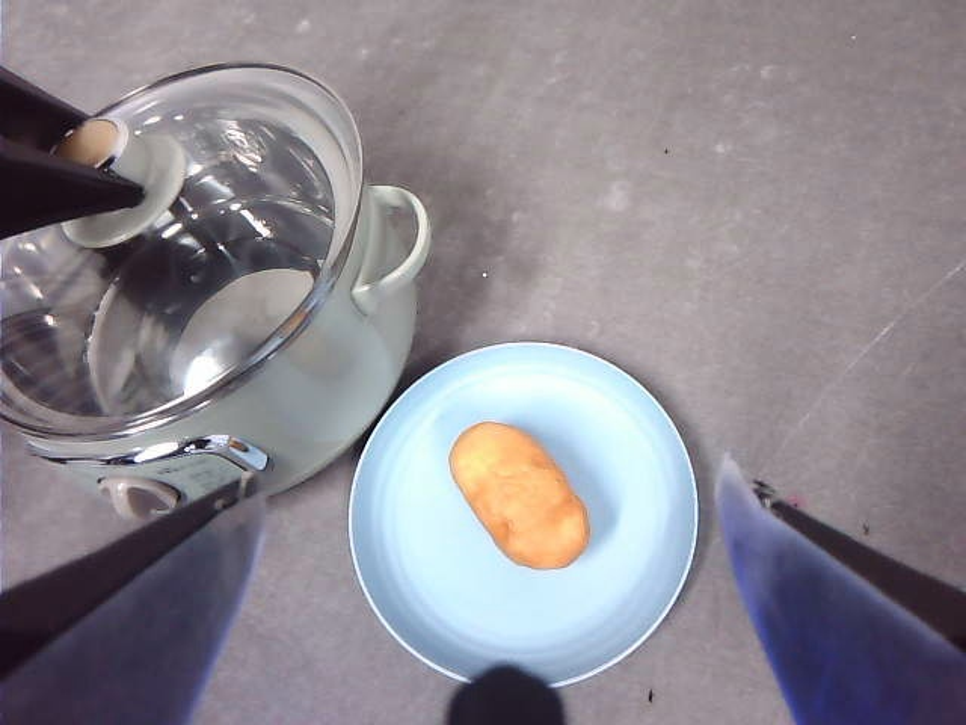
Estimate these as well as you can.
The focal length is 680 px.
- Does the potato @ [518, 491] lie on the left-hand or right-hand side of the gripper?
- Relative to the gripper, the potato @ [518, 491] is on the right.
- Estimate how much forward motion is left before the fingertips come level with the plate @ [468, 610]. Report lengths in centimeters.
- Counting only the direction the gripper points, the plate @ [468, 610] is ahead of the jaw tips by 19.3cm.
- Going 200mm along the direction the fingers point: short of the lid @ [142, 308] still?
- yes
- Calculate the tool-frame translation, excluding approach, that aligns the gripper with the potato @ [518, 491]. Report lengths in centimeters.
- The alignment correction needed for the potato @ [518, 491] in the gripper frame is 1.3cm to the right and 12.1cm down.
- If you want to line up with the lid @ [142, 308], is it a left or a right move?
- To grasp the lid @ [142, 308], the jaws have to slide left.
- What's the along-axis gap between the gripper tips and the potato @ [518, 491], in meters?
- Only counting the approach direction, the potato @ [518, 491] is forward of the fingertip plane by 0.192m.
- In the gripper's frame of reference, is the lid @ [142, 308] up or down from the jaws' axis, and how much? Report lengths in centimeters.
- In the gripper's own frame, the vertical correction needed to align with the lid @ [142, 308] is 6.5cm down.
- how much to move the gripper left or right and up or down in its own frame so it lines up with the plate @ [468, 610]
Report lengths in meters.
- Aligning the claw with the plate @ [468, 610] in the gripper frame takes 0.014m to the left and 0.199m down.
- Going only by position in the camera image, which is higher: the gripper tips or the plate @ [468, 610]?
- The gripper tips are higher in the camera image.
